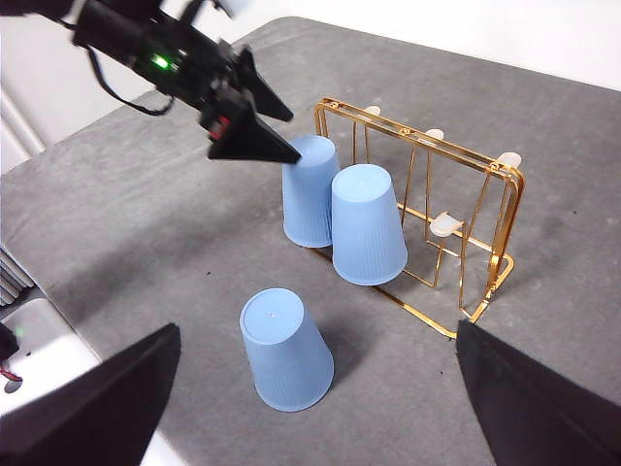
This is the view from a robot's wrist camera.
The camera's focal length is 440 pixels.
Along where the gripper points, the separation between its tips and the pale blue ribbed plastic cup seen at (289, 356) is 19.9 centimeters.
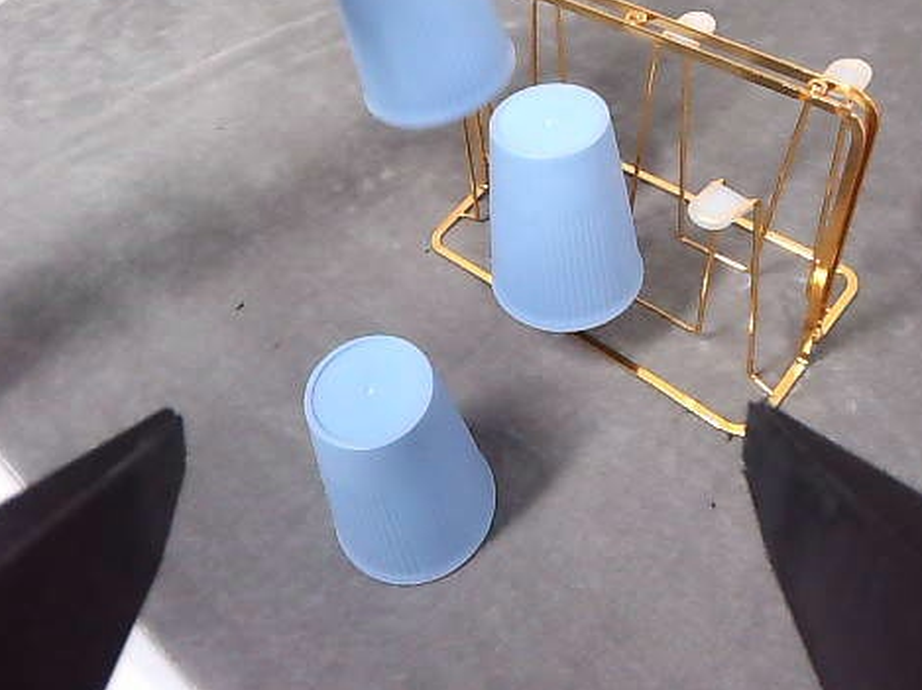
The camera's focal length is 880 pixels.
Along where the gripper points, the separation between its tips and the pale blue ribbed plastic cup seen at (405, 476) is 20.0 centimeters.
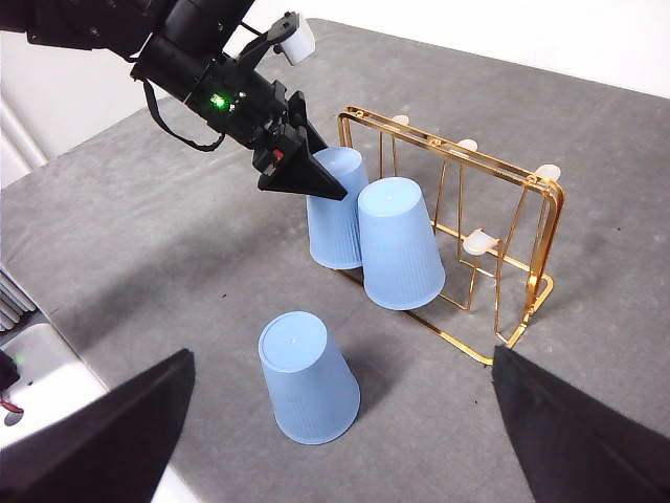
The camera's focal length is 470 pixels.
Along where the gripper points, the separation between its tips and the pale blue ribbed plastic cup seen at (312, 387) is 20.0 centimeters.
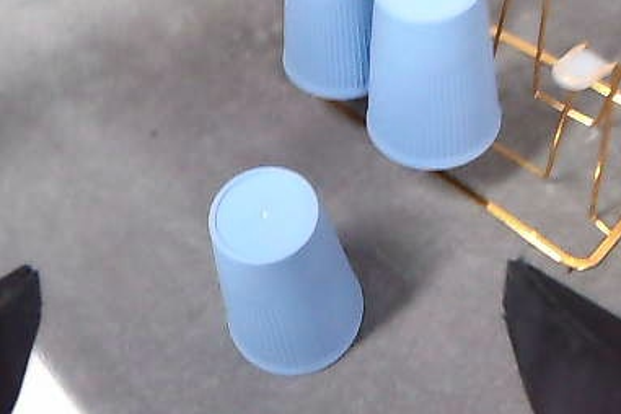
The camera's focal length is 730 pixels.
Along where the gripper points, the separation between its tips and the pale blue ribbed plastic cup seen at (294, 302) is 20.3 centimeters.
